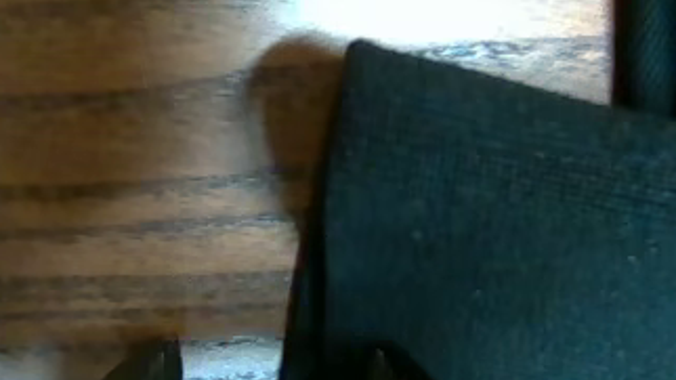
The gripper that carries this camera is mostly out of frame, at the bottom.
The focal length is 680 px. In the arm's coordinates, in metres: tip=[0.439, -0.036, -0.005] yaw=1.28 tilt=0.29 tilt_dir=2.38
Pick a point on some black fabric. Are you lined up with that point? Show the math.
Black fabric: at (593, 276)
Where the gripper would land: (267, 359)
Error right in the image ≈ 0.045 m
Error up in the image ≈ 0.014 m
Image right, in the arm's axes = (cos(yaw), sin(yaw)) = (cos(1.28), sin(1.28)) = (0.287, 0.958)
Image up, in the arm's axes = (-sin(yaw), cos(yaw)) = (-0.958, 0.287)
Move = error right × image right + error up × image up = 0.045 × (0.287, 0.958) + 0.014 × (-0.958, 0.287) = (0.000, 0.047) m
Target = tip + move = (0.439, -0.036) + (0.000, 0.047) = (0.439, 0.011) m
Distance to move = √(0.000² + 0.047²) = 0.047 m
Lined up (within 0.02 m)? 0.047 ≥ 0.02, so no
